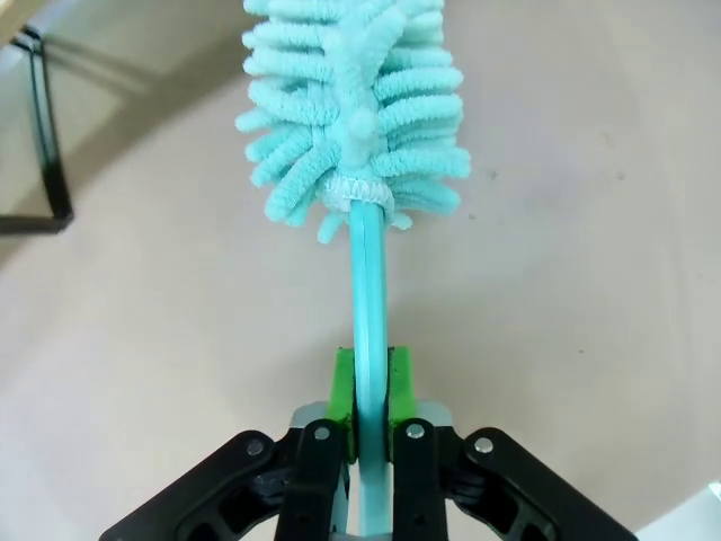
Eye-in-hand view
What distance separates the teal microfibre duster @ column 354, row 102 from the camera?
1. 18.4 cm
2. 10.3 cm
2
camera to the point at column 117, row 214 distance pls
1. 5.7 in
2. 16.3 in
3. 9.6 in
3
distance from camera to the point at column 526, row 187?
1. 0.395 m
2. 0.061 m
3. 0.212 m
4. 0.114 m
3
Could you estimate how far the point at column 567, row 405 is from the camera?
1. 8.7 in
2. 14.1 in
1
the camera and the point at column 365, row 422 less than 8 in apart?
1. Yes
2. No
1
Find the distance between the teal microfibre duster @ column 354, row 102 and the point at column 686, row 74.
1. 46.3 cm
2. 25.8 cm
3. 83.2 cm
2
